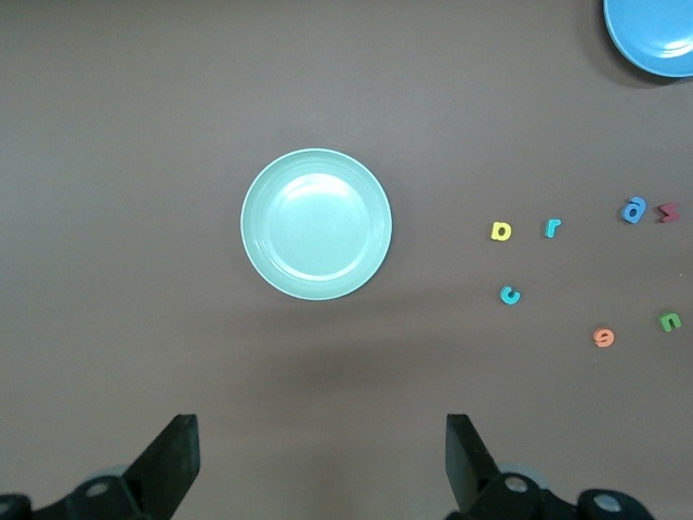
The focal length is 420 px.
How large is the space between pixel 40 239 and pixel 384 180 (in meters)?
0.486

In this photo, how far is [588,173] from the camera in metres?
0.565

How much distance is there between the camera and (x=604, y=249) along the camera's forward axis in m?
0.579

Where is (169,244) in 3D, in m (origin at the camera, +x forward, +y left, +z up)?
(0.580, 0.250, 0.028)

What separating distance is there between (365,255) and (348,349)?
139mm

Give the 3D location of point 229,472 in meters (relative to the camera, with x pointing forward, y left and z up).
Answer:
(0.627, 0.182, -0.313)

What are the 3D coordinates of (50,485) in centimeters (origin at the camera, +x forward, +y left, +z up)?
(63.1, 45.3, -33.5)

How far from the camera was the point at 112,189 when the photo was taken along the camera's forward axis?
0.570 metres

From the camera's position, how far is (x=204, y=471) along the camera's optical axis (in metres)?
0.627

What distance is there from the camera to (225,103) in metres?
0.554

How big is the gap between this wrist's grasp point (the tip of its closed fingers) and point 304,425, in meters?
0.487

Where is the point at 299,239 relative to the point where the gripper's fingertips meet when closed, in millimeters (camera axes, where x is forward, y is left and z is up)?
(408, 58, 96)

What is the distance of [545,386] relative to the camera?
23.86 inches

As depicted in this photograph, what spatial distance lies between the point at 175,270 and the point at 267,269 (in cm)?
13.3

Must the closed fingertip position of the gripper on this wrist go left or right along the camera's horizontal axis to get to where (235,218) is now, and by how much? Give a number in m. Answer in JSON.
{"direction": "left", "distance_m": 0.146}

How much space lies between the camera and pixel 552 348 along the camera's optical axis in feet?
1.962

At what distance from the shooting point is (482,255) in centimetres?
58.1

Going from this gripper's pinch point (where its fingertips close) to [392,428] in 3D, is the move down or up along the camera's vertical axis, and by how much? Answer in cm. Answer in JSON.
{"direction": "down", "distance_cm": 17.8}

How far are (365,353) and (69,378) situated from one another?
43.4 cm

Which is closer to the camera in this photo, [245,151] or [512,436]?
[245,151]

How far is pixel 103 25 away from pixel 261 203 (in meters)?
0.307

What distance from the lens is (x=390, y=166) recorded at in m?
0.564

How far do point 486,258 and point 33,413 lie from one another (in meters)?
0.698

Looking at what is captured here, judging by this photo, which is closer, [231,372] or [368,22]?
[368,22]
